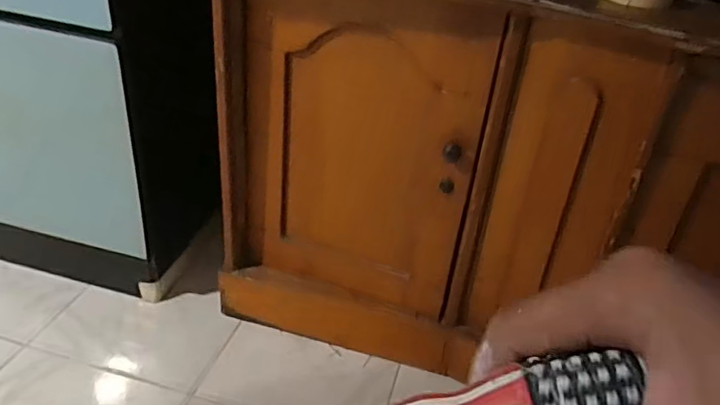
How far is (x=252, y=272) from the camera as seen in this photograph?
3.399 feet

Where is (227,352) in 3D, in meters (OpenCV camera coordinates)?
(-0.233, 0.265, 1.038)

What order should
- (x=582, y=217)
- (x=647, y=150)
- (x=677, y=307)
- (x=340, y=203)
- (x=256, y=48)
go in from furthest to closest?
(x=340, y=203) → (x=256, y=48) → (x=582, y=217) → (x=647, y=150) → (x=677, y=307)

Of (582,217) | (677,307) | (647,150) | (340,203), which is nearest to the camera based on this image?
(677,307)

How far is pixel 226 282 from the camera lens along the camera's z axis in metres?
1.044

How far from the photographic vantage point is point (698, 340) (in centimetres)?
15.3

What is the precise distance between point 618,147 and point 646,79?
94 mm

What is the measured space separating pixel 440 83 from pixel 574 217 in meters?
0.260

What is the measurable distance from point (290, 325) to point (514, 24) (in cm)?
66.6

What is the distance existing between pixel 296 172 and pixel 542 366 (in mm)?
775

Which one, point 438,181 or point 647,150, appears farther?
point 438,181

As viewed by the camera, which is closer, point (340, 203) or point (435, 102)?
point (435, 102)

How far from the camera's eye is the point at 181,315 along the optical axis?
107.4 centimetres

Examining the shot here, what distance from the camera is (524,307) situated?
19.2 cm

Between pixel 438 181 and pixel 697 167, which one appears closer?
pixel 697 167

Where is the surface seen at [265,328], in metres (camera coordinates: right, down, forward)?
(-0.173, 0.232, 1.074)

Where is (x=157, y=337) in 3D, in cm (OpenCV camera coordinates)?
(-35.7, 23.9, 104.5)

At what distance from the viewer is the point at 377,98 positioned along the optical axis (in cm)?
82.6

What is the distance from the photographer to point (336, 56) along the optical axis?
0.816 meters

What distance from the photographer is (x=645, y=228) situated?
73.3cm

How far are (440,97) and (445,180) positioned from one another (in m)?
0.123

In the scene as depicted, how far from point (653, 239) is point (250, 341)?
0.694 metres

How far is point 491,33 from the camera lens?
699 millimetres
